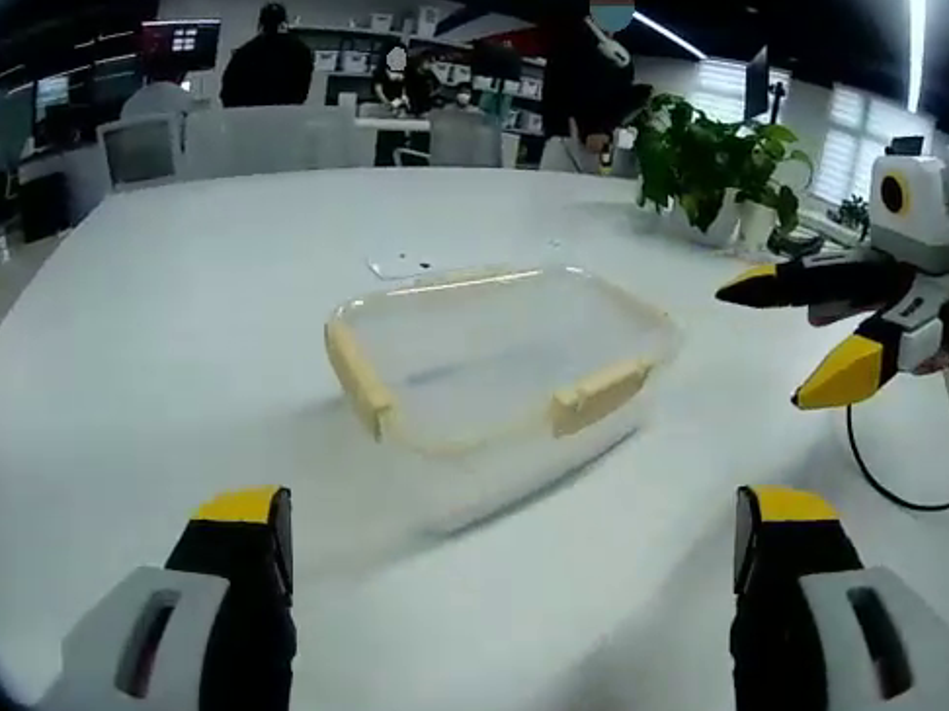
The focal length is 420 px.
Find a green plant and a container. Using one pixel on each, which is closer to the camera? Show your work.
Green plant: at (696, 159), depth ≈ 66.5 cm
Container: at (493, 379), depth ≈ 27.4 cm
Compare the depths: 27.4 < 66.5
Answer: container
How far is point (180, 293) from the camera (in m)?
0.279
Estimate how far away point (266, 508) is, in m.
0.078
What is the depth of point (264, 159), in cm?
76.4
